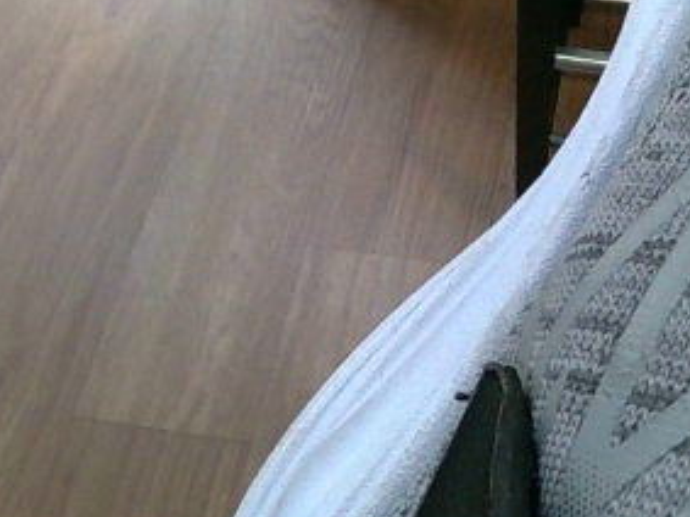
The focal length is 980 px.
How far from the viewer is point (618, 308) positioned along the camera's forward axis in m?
0.087

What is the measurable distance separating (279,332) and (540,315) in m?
0.599

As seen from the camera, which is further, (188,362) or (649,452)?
(188,362)

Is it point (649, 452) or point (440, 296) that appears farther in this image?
point (440, 296)

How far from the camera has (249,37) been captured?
81.6cm

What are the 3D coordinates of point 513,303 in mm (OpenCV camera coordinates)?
(20, 5, 116)

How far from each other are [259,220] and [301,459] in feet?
1.981

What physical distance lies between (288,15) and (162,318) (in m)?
0.283

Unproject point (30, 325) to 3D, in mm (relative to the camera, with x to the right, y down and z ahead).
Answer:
(-223, 47, 724)

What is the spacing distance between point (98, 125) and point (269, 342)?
245 millimetres

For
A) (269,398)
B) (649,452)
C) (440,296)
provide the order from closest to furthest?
(649,452) < (440,296) < (269,398)

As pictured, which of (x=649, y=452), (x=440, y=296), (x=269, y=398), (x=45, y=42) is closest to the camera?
(x=649, y=452)

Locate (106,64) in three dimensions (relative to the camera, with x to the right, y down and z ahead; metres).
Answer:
(-0.198, -0.163, 0.826)

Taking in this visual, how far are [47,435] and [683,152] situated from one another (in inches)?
25.38

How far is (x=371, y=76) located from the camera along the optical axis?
0.778 m

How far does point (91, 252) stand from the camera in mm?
745

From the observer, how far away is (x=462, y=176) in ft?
2.371

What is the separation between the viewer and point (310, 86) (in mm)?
783

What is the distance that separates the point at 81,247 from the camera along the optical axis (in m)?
0.749

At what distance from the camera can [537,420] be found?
0.086 meters

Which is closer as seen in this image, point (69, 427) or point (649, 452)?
point (649, 452)

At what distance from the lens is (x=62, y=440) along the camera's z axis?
0.679 metres

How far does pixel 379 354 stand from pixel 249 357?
55.3 cm
